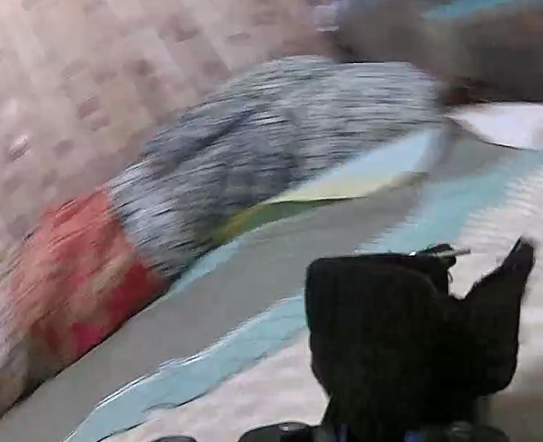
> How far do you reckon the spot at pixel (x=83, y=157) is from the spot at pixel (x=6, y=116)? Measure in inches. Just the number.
10.2
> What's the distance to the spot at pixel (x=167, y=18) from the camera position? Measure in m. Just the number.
1.346
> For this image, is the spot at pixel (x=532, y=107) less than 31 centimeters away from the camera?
No
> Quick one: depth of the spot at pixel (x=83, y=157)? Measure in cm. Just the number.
138.9
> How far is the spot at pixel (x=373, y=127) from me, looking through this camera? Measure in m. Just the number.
0.738
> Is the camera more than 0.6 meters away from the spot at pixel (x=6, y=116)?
Yes
